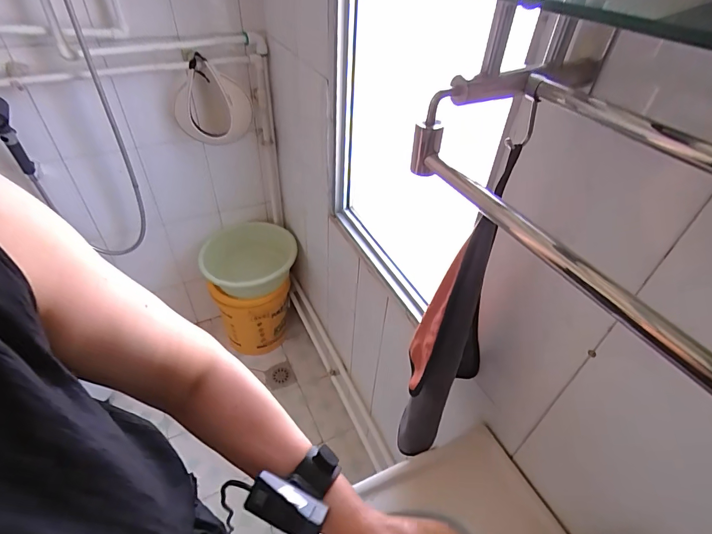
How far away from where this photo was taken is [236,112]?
1.15m

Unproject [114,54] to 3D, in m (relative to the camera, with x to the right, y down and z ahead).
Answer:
(-0.610, -0.537, 0.981)

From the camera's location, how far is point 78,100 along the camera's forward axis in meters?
1.01

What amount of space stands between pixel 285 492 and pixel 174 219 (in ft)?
4.13

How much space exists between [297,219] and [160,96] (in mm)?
585

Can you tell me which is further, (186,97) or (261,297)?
(261,297)

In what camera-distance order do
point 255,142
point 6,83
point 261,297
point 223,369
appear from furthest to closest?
point 261,297 > point 255,142 > point 6,83 > point 223,369

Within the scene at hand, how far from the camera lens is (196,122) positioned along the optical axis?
1.14 m

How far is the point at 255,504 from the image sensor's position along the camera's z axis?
0.33 metres

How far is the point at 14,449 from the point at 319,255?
1322 millimetres

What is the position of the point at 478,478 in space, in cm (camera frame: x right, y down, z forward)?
(19.2, 33.0, 60.8)

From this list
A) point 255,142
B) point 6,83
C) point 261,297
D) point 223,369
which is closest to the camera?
point 223,369

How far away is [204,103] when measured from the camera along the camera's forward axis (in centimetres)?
110.9

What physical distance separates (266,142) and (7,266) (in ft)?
4.00

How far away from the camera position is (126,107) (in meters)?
1.10

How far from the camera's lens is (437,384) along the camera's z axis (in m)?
0.54

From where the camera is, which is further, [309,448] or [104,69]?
[104,69]

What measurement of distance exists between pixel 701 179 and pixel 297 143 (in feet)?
3.43

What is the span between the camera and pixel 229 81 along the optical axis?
1.07m

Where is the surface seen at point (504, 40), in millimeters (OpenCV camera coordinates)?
(116, -176, 302)

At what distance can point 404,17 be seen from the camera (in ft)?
1.90

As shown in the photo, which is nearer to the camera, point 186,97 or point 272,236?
point 186,97

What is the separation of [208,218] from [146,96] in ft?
1.45
